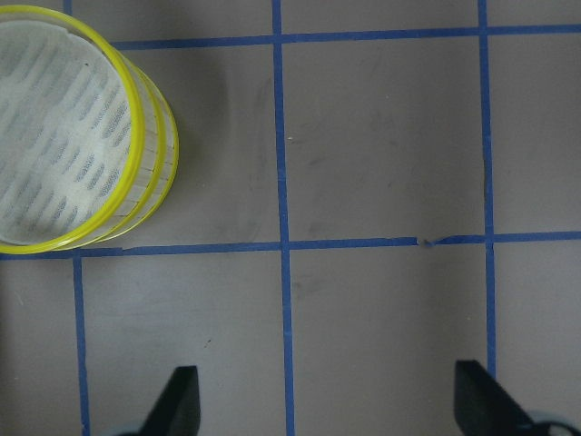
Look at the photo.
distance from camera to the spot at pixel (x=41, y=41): 39.2 centimetres
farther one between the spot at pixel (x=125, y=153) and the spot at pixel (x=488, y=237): the spot at pixel (x=488, y=237)
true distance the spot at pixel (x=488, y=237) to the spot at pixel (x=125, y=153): 40.5 centimetres
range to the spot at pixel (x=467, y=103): 48.2 centimetres
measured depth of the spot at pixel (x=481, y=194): 48.5 centimetres
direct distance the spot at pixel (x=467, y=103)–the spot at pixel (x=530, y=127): 7.8 centimetres
